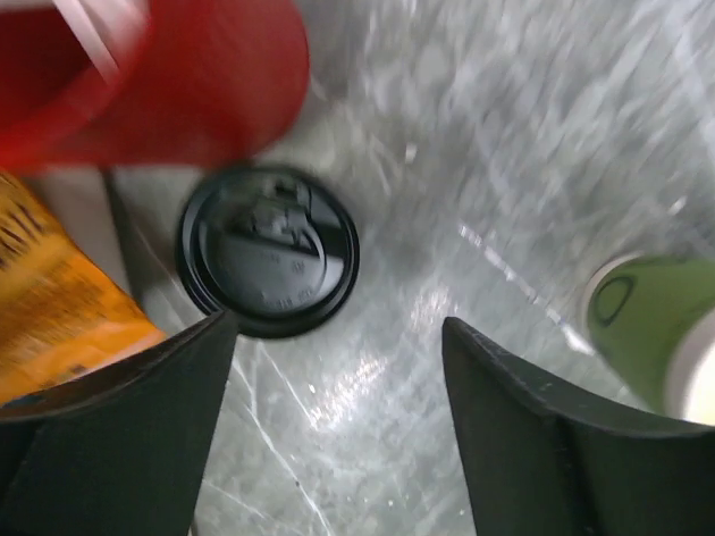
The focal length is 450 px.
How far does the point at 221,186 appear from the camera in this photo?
22.3 centimetres

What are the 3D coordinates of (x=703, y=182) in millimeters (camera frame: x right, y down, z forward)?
(179, -44, 229)

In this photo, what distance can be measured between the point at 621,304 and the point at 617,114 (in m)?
0.099

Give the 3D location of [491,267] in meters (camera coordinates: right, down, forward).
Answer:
(0.073, 0.000, 0.241)

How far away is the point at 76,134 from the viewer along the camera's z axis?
97 mm

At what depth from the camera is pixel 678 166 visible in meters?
0.228

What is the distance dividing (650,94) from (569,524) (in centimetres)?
23.0

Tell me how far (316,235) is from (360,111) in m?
0.067

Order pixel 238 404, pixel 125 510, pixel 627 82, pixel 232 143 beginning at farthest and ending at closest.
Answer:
pixel 238 404, pixel 627 82, pixel 232 143, pixel 125 510

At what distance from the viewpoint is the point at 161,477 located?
94 mm

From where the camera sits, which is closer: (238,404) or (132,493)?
(132,493)

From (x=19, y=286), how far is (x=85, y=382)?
0.131 meters

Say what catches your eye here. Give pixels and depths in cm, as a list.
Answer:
- red cup [165, 75]: 10.3 cm
- orange package [50, 303]: 18.3 cm

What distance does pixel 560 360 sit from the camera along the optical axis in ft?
0.825

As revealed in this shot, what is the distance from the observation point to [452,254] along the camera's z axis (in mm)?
240

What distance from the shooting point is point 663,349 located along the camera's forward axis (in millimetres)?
158

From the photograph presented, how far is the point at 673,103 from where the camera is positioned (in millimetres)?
222

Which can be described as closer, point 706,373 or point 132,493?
point 132,493
